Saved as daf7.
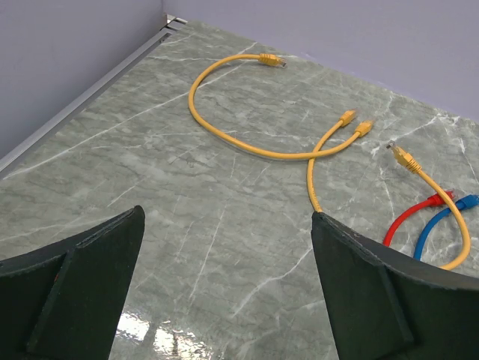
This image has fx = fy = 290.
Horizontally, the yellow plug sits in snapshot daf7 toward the right.
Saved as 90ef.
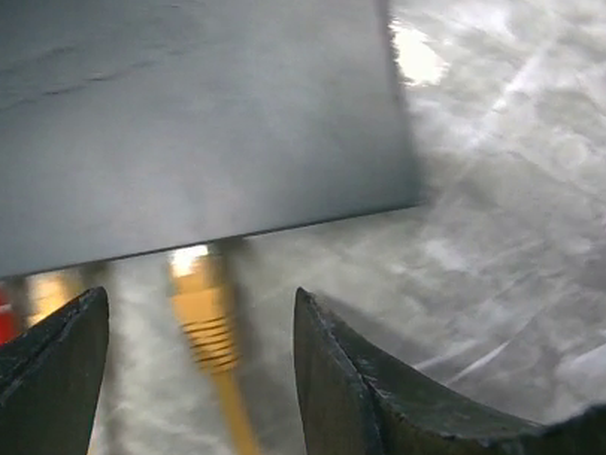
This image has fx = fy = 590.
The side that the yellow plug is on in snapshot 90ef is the left.
